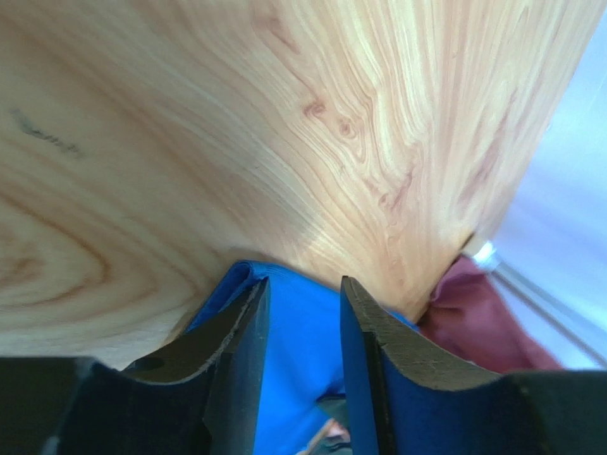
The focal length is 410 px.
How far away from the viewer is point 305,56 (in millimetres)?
95

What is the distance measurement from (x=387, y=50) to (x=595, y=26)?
322 mm

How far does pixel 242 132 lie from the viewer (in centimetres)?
9.5

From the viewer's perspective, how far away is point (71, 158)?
67 millimetres

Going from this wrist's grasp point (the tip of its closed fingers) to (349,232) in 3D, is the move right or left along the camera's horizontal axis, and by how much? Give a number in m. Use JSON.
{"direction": "right", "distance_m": 0.021}

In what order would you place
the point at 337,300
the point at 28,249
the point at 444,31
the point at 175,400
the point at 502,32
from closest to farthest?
the point at 175,400
the point at 28,249
the point at 444,31
the point at 502,32
the point at 337,300

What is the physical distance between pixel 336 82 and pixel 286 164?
1.02 inches

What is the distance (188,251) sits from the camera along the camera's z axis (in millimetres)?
107

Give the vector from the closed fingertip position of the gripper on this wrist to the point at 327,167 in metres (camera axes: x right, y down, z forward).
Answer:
(0.008, -0.040, -0.013)

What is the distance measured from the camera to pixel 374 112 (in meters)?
0.14

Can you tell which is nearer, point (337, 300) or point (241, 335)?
point (241, 335)

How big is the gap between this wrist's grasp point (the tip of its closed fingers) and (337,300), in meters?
0.09

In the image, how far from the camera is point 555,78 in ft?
1.11

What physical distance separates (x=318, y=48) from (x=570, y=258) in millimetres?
776

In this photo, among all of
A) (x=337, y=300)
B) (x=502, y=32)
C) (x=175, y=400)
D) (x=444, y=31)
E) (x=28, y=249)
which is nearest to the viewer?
(x=175, y=400)

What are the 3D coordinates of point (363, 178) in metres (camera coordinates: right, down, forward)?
(0.024, -0.020, 0.165)

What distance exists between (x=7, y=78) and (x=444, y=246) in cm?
43.4

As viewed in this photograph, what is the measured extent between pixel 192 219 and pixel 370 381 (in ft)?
0.19

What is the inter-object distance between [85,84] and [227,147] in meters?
0.04

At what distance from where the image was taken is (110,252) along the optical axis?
0.09m

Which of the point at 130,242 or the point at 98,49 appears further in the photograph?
the point at 130,242

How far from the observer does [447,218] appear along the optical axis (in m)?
0.36

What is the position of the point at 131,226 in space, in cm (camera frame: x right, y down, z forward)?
(-3.6, 0.0, 8.7)

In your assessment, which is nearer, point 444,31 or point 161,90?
point 161,90

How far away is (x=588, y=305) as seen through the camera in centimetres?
77.9

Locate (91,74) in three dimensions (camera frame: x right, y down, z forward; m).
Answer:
(-0.032, -0.023, 0.062)

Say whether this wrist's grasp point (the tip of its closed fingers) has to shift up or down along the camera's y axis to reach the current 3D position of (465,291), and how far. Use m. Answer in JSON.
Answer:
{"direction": "down", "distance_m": 0.074}
